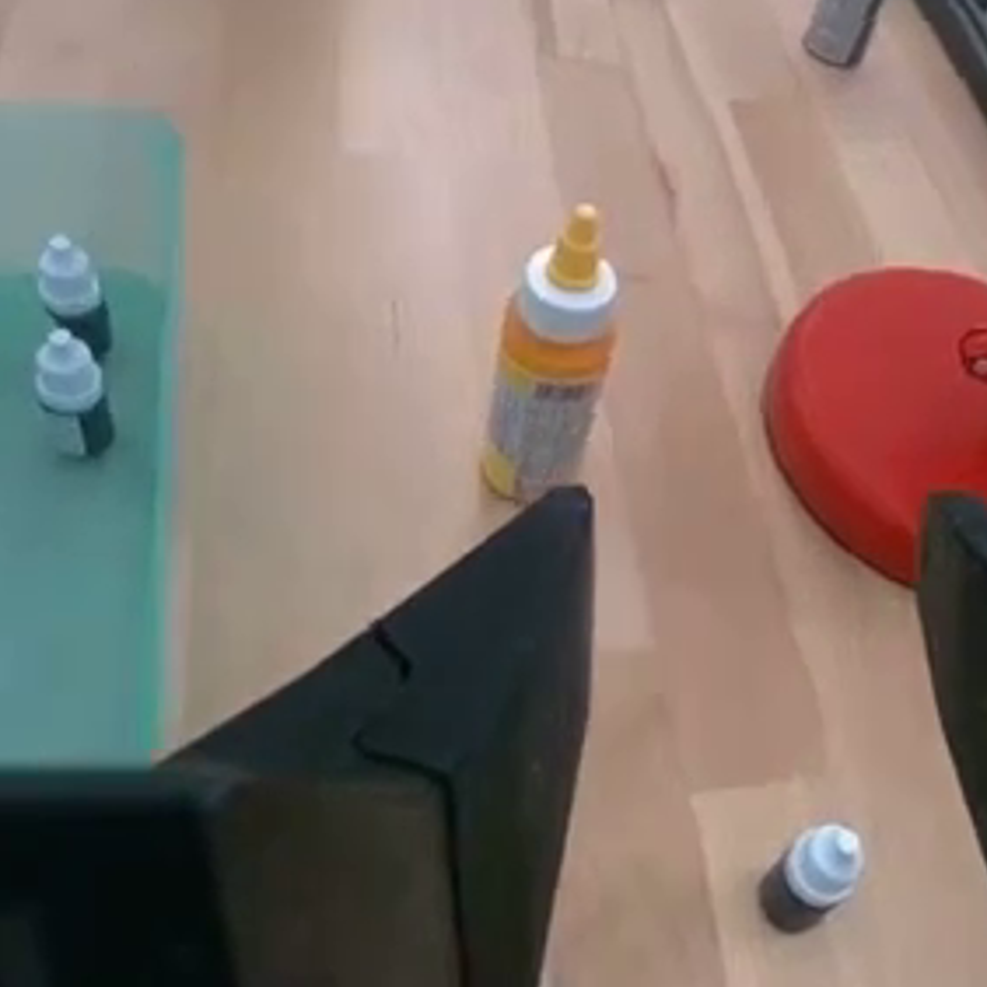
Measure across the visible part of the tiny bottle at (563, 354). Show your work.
Physical size ≈ 3.1 cm
Edge pixels: (502, 345), (606, 361)
Apparent size = √((606 − 502)² + (361 − 345)²) = 105 px
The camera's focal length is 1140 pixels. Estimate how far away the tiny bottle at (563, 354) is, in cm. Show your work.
Depth = focal length × physical size ÷ apparent size = 1140 × 3.1 ÷ 105 = 33.7 cm
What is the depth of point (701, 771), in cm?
34.3
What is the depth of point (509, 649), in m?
0.073
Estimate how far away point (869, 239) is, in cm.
52.8
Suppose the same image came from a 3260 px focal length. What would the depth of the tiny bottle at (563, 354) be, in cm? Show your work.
Depth = focal length × physical size ÷ apparent size = 3260 × 3.1 ÷ 105 = 96.2 cm
